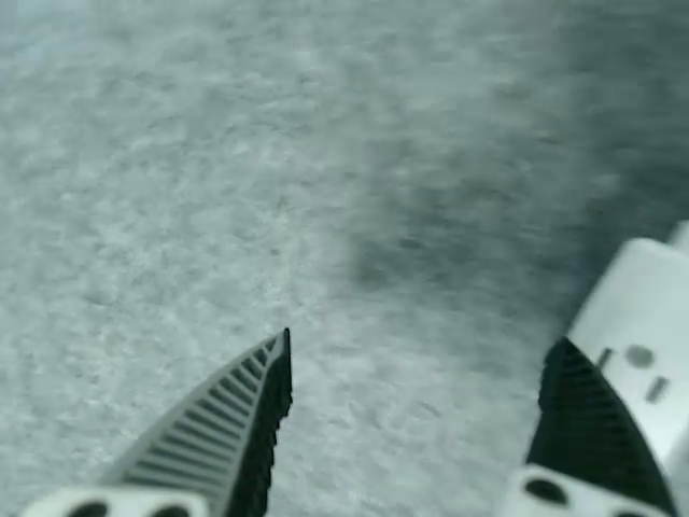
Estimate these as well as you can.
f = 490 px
- What is the true 3D distance from pixel x=573, y=120 to pixel x=543, y=32?
- 2.5 centimeters
- how far pixel x=494, y=108 from pixel x=598, y=60
- 2.7 centimeters
- What depth does the camera see pixel x=521, y=180 at?
- 14.2 centimeters
- Depth reading at pixel x=573, y=120?
- 13.4 centimeters
